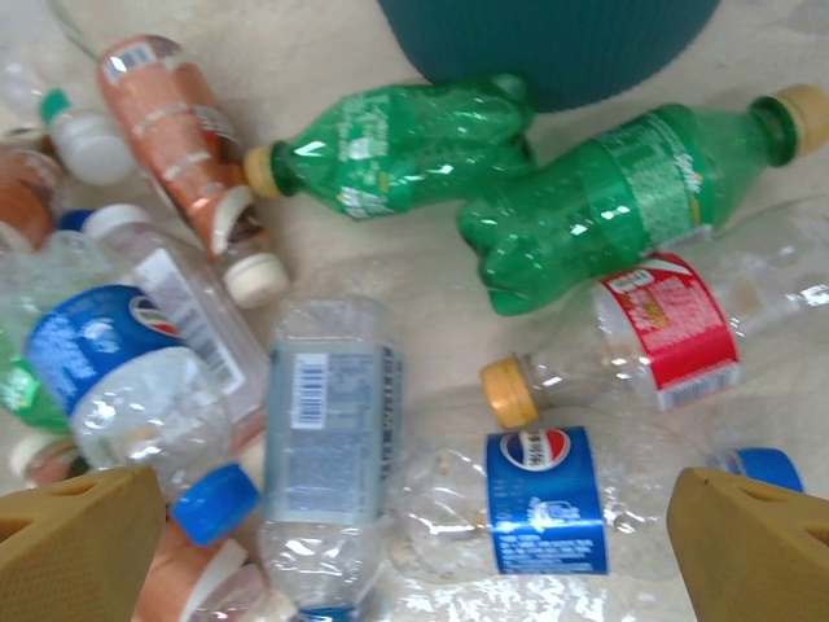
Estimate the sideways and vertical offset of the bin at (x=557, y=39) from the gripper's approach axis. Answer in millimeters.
To center the bin at (x=557, y=39) on the tool axis, the gripper moves 62 mm to the right and 78 mm up.
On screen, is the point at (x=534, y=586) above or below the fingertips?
The point at (x=534, y=586) appears below the fingertips in the camera image.
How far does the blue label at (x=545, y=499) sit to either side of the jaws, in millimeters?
About 49 mm to the right, I think.
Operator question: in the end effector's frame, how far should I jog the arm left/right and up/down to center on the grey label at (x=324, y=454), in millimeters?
It's 39 mm to the left and 79 mm down.
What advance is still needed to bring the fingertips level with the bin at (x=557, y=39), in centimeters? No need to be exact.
19 cm or so.
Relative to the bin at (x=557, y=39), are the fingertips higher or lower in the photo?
The fingertips are lower in the photo.
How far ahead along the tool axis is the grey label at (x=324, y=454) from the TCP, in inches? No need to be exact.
Approx. 4 in.
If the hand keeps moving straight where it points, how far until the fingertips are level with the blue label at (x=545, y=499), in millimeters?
About 69 mm.
